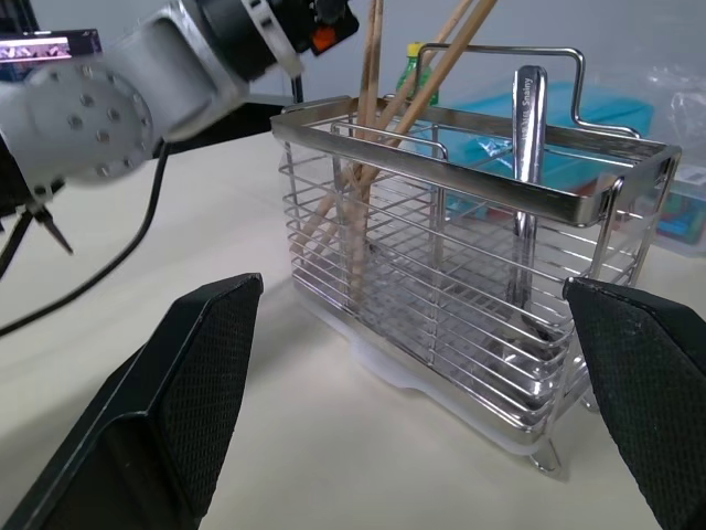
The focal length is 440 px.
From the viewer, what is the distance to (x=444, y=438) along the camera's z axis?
231 mm

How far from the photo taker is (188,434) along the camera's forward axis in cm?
6.4

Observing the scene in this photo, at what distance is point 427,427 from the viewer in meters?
0.238

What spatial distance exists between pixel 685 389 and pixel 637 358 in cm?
1.1

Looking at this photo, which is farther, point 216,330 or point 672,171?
point 672,171

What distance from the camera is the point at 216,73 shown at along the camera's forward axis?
0.734 ft

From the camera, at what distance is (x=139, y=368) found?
62mm

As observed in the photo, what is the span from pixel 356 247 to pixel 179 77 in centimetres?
13.5

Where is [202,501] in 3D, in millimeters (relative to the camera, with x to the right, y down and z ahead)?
(-23, 37, 67)

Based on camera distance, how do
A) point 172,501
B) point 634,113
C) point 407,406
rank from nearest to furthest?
1. point 172,501
2. point 407,406
3. point 634,113

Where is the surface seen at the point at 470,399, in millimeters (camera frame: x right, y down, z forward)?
(67, 73, 238)

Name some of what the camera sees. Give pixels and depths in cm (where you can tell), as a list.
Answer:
- metal spoon (528, 138): 22.1 cm
- wooden chopsticks (413, 112): 25.4 cm
- wire basket (463, 287)

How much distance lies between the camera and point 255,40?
222 millimetres

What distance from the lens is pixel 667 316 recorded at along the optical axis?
71 millimetres

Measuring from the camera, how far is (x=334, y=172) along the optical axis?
0.240 m

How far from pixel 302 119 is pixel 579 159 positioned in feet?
0.532

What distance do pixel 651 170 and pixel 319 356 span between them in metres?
0.211

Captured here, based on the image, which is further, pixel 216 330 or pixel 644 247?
pixel 644 247
